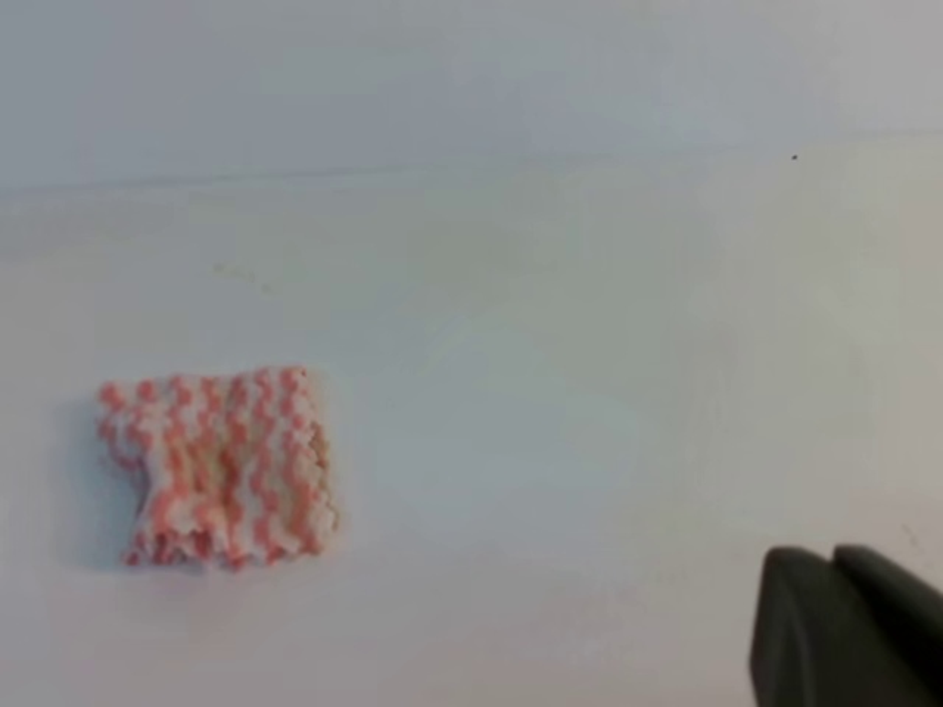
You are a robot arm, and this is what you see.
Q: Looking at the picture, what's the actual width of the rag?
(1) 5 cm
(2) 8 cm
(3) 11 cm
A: 2
